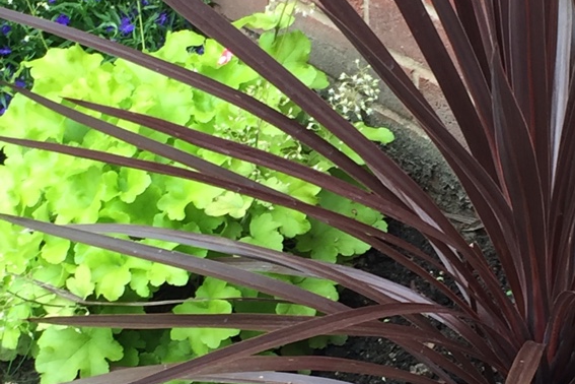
Prompt: Depth check: which is nearer the camera, the ruffled lime green leaf at pixel (75, 353) or point (538, 268)?
1) the ruffled lime green leaf at pixel (75, 353)
2) point (538, 268)
Response: 2) point (538, 268)

Prompt: Is point (479, 133) at less than 10 feet from the camera?
1) No
2) Yes
Response: 2) Yes

Prompt: What's the camera's distance to point (536, 269)?
1) 10.5 feet
2) 5.5 feet
3) 2.9 feet
4) 1.5 feet
Response: 2) 5.5 feet

Prompt: Need depth of point (491, 5) from the camera.
1) 2.1 feet
2) 1.3 feet
3) 3.5 feet
4) 5.7 feet
Response: 4) 5.7 feet

